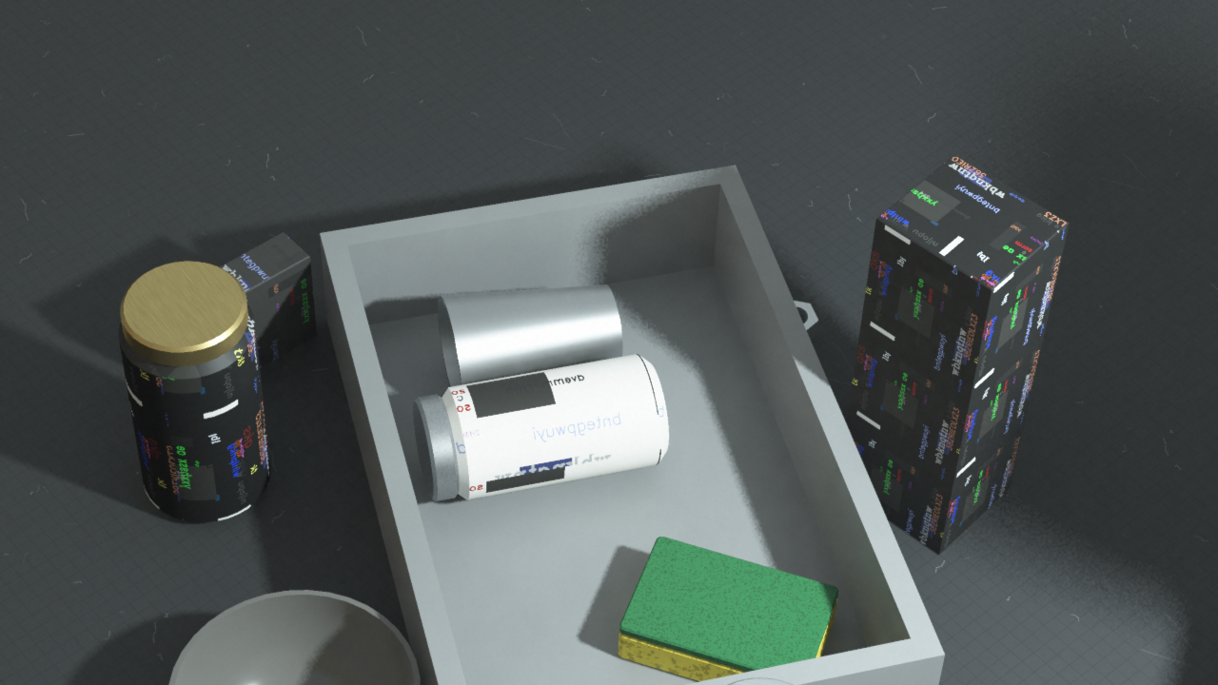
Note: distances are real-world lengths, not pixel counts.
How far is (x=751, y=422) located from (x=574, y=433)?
5.20 inches

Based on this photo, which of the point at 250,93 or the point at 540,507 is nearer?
the point at 540,507

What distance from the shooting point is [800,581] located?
4.623ft

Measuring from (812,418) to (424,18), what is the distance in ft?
1.601

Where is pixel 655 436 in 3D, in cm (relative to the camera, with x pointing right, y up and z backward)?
(2.6, -5.4, -145.7)

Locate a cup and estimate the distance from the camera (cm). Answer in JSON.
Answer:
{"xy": [526, 331], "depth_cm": 149.1}

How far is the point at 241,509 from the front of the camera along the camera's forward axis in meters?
1.462

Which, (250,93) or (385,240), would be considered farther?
(250,93)

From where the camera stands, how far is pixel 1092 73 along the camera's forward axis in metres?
1.752

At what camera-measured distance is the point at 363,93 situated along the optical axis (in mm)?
1718

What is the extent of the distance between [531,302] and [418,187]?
19.1 cm

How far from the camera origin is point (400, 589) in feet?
4.643

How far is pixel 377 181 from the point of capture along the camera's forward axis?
1.661 meters

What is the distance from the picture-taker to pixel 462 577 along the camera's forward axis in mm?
1441

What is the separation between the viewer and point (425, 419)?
4.715ft

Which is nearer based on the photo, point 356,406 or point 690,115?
point 356,406

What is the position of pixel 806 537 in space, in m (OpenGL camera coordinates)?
(0.114, -0.112, -1.467)

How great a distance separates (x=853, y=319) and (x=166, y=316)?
1.469ft
